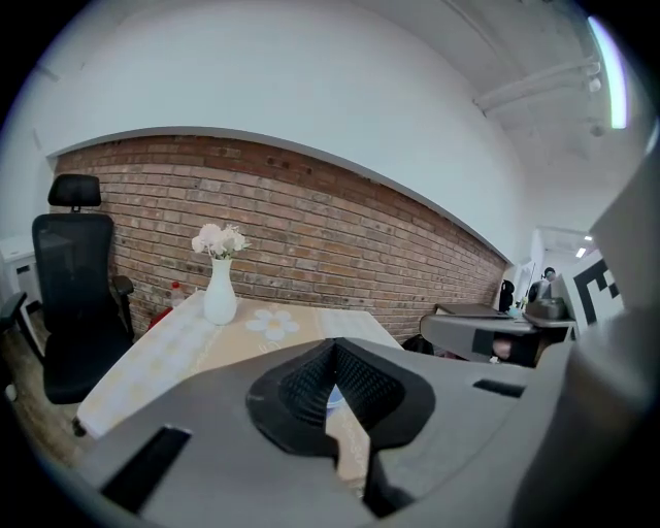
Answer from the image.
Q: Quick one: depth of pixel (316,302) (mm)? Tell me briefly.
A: Close to 868 mm.
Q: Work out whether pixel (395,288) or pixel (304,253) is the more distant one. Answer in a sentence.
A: Pixel (395,288), it's more distant.
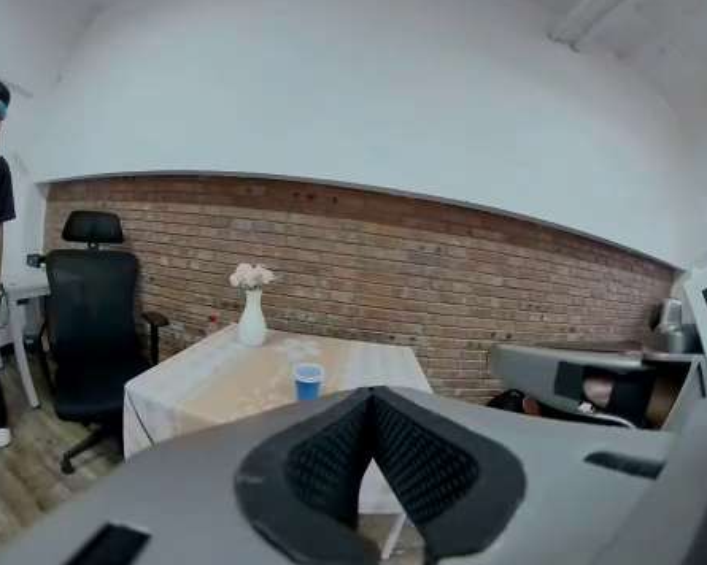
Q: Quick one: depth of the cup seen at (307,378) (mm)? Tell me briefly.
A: Close to 537 mm.
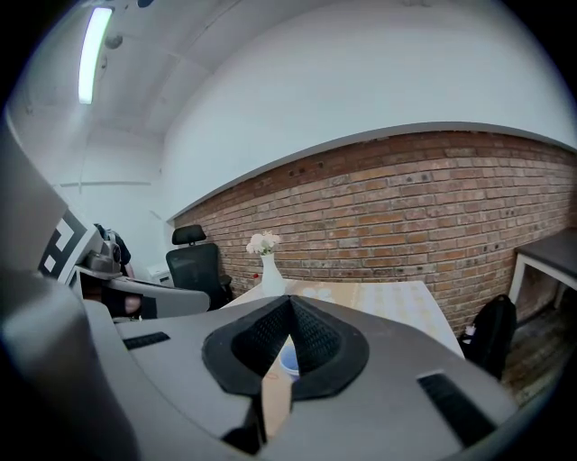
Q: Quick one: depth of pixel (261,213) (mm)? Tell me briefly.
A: Close to 985 mm.
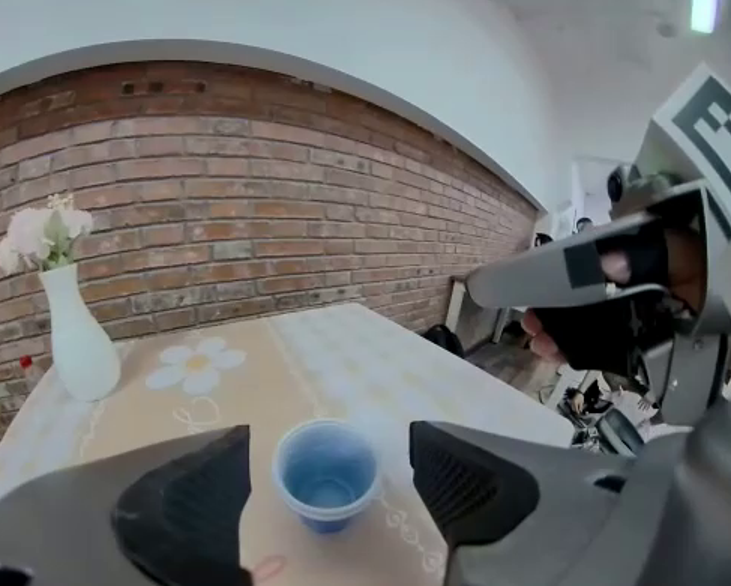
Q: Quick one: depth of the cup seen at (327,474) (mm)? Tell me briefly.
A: Close to 164 mm.
